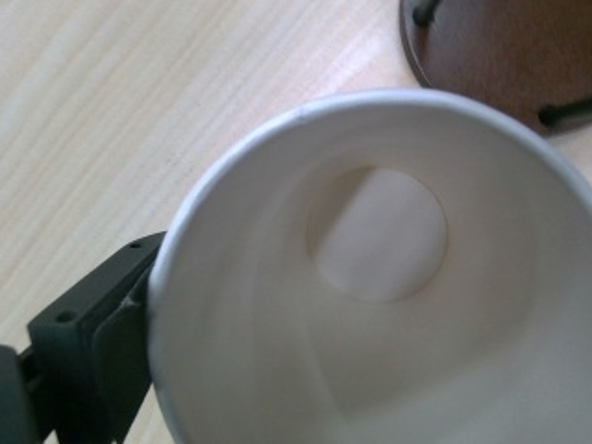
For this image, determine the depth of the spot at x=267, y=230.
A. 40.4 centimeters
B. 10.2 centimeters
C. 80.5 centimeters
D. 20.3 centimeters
B.
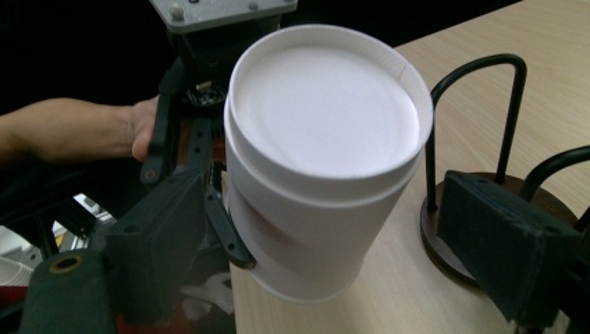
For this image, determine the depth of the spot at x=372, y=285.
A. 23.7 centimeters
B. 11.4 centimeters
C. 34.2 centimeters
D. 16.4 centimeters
A.
